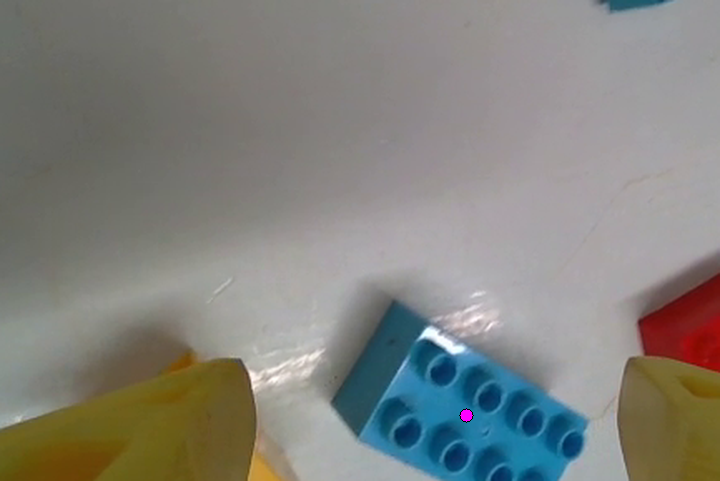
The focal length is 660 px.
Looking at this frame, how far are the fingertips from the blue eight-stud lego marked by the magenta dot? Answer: Close to 7.6 centimetres.
